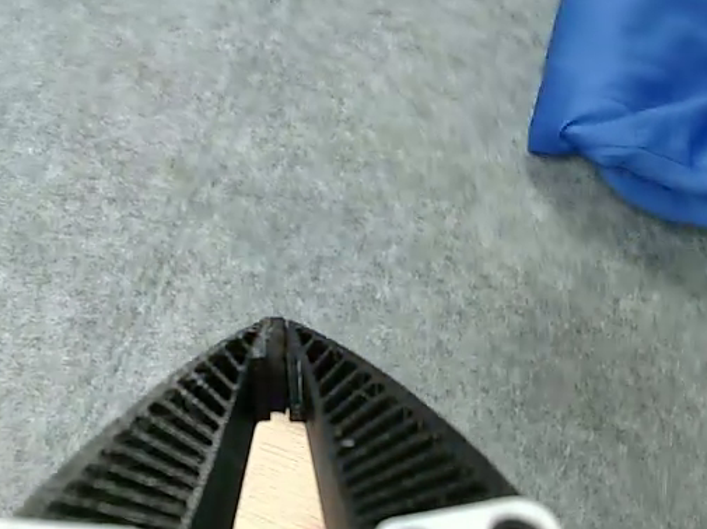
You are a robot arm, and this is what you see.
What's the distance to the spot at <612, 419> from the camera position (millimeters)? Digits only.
297
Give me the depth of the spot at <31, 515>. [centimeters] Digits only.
7.8
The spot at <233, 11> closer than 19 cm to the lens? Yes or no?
No
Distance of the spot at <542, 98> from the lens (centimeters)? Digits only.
31.5
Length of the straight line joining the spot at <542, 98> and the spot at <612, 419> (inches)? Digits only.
6.0
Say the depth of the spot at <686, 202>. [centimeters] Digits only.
30.7
